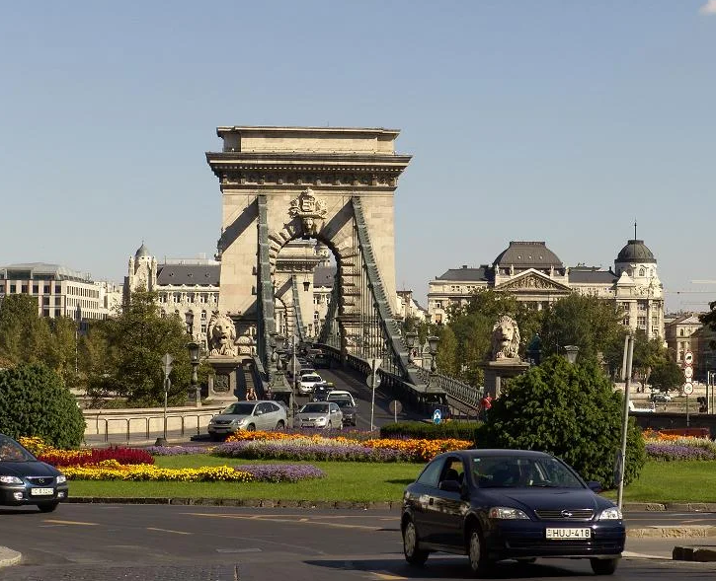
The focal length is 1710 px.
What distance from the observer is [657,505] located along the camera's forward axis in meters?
32.6

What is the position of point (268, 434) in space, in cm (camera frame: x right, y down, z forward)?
(-255, 409, 4850)

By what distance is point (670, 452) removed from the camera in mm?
42781

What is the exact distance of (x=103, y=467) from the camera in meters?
37.5

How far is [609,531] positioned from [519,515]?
1011mm

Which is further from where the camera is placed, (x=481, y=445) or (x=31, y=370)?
(x=31, y=370)

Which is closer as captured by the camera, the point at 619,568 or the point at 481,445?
the point at 619,568

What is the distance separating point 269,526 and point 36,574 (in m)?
8.49

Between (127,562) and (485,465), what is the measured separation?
4.66m

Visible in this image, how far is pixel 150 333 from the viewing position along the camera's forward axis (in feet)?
250

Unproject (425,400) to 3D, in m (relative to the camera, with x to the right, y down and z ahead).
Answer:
(2.87, 4.72, 72.96)

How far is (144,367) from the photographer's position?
7430 centimetres

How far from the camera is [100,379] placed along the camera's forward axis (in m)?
77.5

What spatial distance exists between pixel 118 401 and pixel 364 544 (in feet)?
157

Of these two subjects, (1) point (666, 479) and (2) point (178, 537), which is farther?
(1) point (666, 479)

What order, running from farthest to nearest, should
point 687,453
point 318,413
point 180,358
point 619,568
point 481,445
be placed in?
point 180,358 → point 318,413 → point 687,453 → point 481,445 → point 619,568

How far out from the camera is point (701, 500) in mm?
32934

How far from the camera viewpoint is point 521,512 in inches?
750

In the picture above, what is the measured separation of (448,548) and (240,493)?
45.5 ft

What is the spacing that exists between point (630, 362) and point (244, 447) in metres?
21.5

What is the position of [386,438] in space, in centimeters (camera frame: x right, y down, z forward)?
(83, 428, 4945)

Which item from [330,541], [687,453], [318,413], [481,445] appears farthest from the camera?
[318,413]

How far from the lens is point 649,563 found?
69.6ft
